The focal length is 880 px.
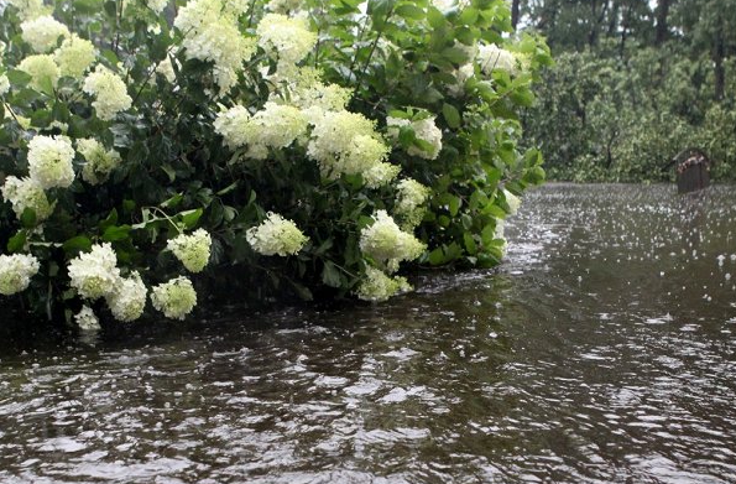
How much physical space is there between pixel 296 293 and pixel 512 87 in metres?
2.08

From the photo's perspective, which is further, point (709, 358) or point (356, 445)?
point (709, 358)

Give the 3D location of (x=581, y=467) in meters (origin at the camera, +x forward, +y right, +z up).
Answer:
(2.23, 0.56, -0.59)

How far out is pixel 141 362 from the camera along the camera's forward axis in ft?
11.4

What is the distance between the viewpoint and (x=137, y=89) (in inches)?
168

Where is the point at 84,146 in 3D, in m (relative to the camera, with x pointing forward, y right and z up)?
(4.03, -1.27, 0.42)

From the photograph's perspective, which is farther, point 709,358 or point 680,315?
point 680,315

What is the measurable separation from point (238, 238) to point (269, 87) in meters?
0.82

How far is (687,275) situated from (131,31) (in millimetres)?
3769

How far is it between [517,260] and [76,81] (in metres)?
3.74

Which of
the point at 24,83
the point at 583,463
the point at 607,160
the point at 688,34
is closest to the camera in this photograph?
the point at 583,463

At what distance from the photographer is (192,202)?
14.1 feet

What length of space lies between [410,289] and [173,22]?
199cm

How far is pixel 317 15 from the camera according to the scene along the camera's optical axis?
18.1 feet

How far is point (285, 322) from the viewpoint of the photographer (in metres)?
4.30

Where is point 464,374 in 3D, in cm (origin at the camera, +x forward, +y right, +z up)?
(322, 36, -49)

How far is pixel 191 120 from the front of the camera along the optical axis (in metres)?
4.33

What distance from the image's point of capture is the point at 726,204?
1317 cm

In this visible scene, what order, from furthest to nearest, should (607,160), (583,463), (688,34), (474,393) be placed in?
1. (688,34)
2. (607,160)
3. (474,393)
4. (583,463)

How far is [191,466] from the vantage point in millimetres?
2272

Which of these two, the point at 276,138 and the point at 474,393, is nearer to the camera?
the point at 474,393

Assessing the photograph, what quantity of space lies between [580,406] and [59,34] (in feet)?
10.3

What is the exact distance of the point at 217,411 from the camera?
2.77 metres
